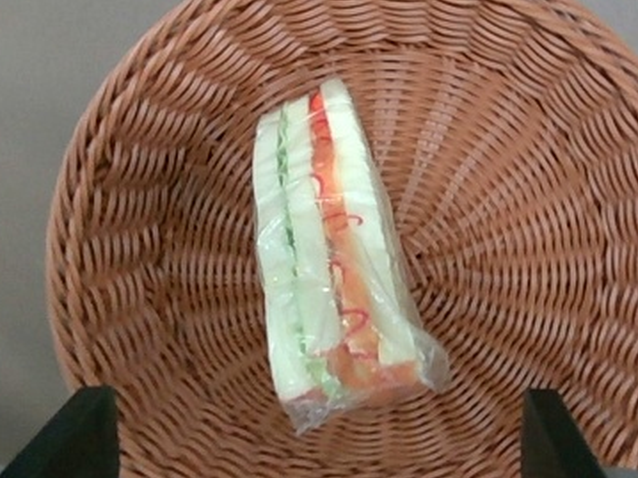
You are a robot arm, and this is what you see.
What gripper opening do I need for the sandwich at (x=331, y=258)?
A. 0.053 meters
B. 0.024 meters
A.
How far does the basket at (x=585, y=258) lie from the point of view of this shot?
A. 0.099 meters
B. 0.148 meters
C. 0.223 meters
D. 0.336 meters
D.
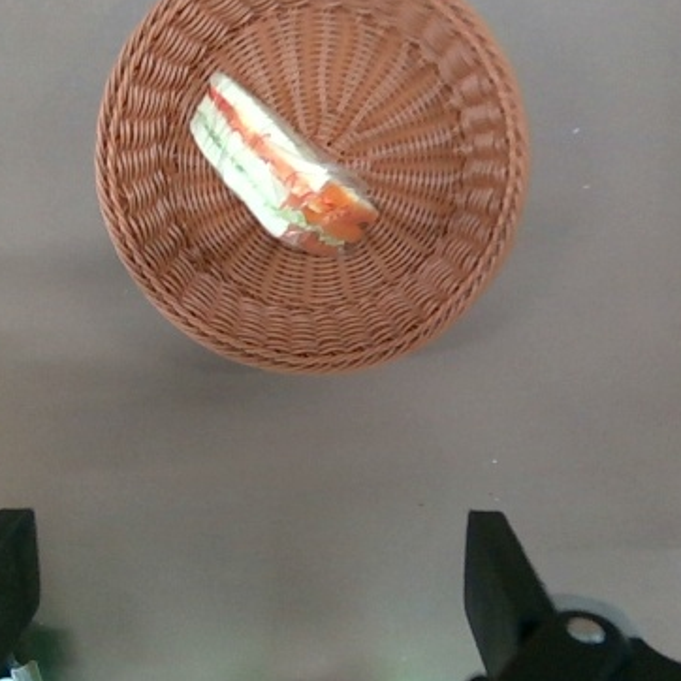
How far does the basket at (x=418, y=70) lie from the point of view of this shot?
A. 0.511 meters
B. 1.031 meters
A.
